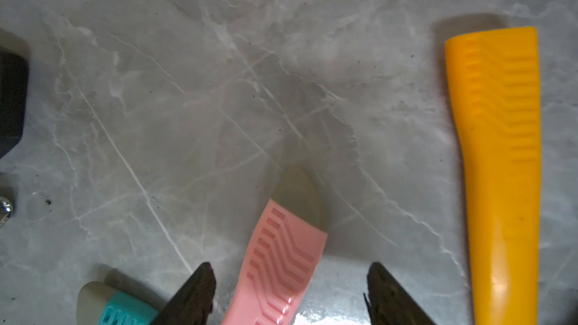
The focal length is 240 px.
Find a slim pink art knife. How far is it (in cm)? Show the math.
Position in the image: (274, 275)
Opposite edges: (244, 258), (309, 283)
Apparent size = sqrt((309 - 244)^2 + (283 - 258)^2) = 70 px
Real size: about 3.3 cm
Distance from the camera = focal length * real size / apparent size = 240 * 3.3 / 70 = 11.3 cm
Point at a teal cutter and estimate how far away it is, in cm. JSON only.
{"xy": [118, 315], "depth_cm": 12.8}
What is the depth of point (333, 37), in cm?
12.7
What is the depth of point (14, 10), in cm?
15.7
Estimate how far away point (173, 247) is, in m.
0.14
